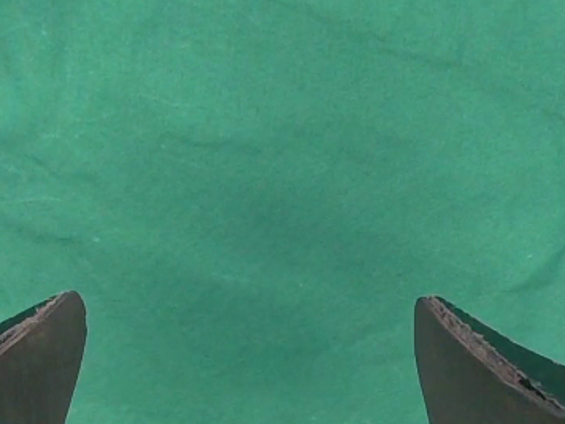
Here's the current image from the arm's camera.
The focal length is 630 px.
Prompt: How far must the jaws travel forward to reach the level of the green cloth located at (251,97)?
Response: roughly 136 millimeters

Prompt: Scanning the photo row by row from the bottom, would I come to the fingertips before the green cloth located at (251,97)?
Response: yes

